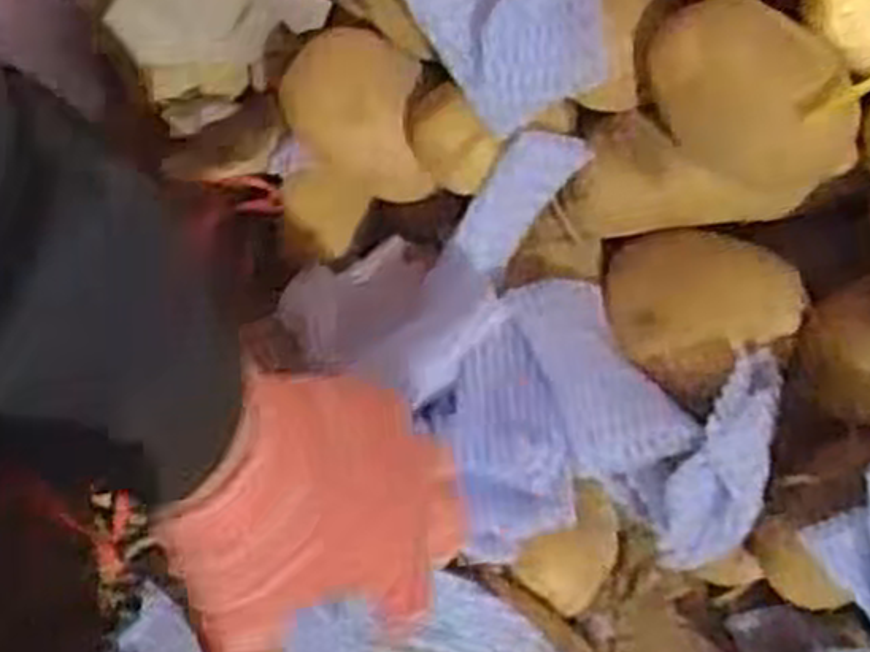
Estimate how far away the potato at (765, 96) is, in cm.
55.7
